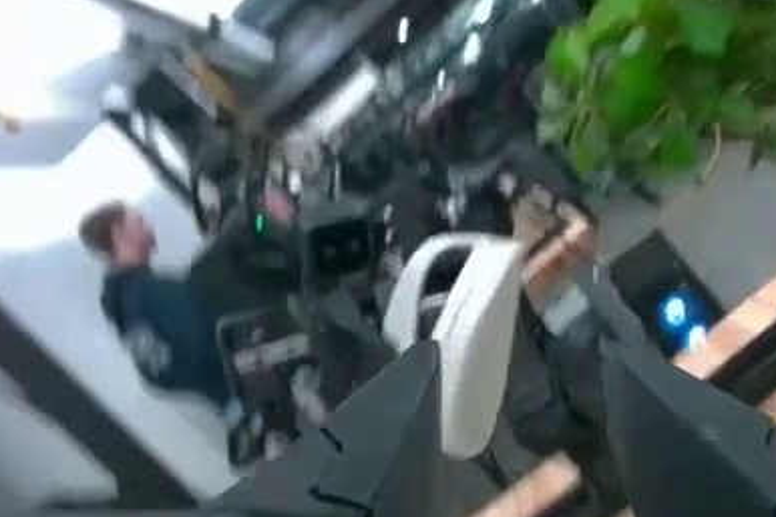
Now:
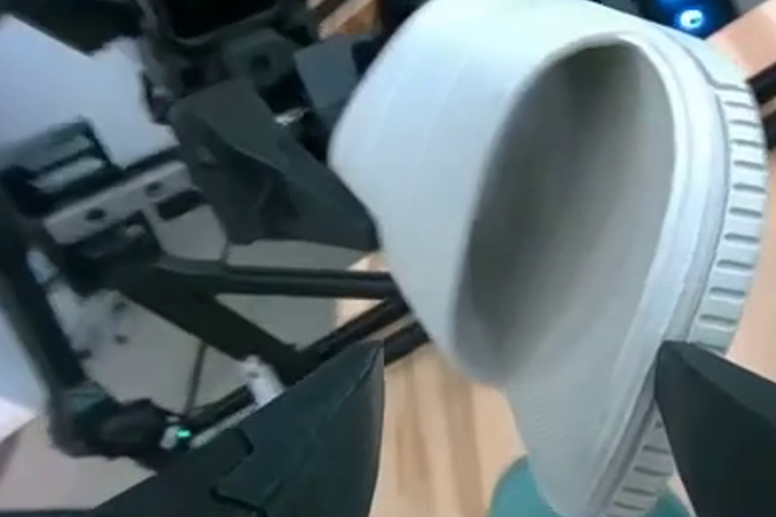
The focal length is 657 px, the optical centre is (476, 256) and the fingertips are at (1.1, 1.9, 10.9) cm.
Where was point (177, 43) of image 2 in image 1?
[319, 280]
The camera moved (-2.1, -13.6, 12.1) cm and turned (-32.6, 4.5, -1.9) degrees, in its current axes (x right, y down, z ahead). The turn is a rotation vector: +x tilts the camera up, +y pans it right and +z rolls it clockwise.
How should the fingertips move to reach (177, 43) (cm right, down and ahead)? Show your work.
In image 1: (319, 280)
Lens distortion: small
With the camera's turn undone = (319, 280) rotated by (32.6, -4.5, 1.9) degrees = (237, -144)
Disparity in y = -144 - 43 = -187 px
Pixels from centre = -144 - 256 = -400 px
Depth = (focal length * move down - pixels from centre * move ahead) / disparity = (657 * (-13.6) - (-400) * 12.1) / (-187) = (-8935.2 - (-4840)) / (-187) = -4095.2 / (-187) = 21.9 cm
Right of the camera = (x - centre x) * depth / focal length = (177 - 476) * 21.9 / 657 = -10.0 cm
Down from the camera = (y - centre y) * depth / focal length = (43 - 256) * 21.9 / 657 = -7.1 cm
Offset = (right, down, depth) - fingertips = (-10.0, -7.1, 21.9) - (1.1, 1.9, 10.9) = (-11.1, -9.0, 11.0) cm
Between the fingers? no
